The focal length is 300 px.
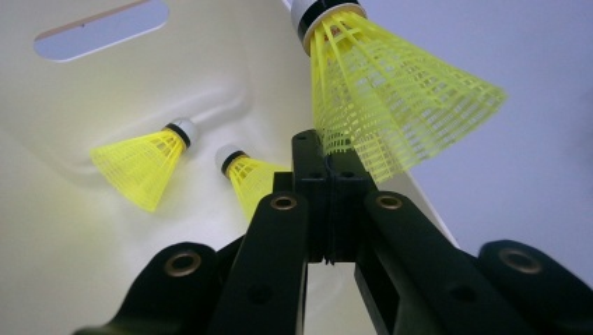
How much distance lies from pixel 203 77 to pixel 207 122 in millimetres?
41

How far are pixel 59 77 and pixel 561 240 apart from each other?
18.17 inches

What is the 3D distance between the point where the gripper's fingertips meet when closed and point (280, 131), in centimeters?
17.6

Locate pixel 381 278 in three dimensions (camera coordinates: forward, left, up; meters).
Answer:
(0.075, -0.021, -0.027)

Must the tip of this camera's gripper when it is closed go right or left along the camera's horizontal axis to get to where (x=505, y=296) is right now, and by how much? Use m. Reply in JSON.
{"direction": "right", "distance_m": 0.034}

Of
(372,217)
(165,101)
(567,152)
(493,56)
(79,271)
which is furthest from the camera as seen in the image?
(493,56)

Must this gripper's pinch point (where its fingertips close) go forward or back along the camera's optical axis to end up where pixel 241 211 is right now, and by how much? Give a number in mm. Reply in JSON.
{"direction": "forward", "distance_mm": 161}

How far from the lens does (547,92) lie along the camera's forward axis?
1.183 feet

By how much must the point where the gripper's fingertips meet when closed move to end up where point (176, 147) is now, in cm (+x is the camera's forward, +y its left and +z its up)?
(14.4, 10.4, 1.2)

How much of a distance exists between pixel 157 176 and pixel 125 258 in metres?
0.079

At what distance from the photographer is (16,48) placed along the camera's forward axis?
0.179 metres

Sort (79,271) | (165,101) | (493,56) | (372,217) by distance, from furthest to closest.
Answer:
1. (493,56)
2. (165,101)
3. (79,271)
4. (372,217)

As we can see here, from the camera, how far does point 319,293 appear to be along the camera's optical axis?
0.254 meters

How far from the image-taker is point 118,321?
0.159 feet

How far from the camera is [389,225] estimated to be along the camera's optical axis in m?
0.070

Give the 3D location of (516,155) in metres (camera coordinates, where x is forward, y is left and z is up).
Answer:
(0.328, -0.239, 0.013)

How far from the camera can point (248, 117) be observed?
29.6 cm

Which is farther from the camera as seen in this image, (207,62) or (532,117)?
(532,117)

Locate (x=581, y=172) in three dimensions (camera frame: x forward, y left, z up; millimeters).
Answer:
(332, -313, -5)

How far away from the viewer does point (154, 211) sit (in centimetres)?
25.9

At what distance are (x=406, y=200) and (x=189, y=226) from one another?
0.219 meters

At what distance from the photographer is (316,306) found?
251mm

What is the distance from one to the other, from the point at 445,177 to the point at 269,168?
0.185 m

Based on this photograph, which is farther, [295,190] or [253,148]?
[253,148]

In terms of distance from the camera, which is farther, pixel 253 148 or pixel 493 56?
pixel 493 56

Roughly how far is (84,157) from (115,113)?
4.6cm

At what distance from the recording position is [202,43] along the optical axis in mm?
244
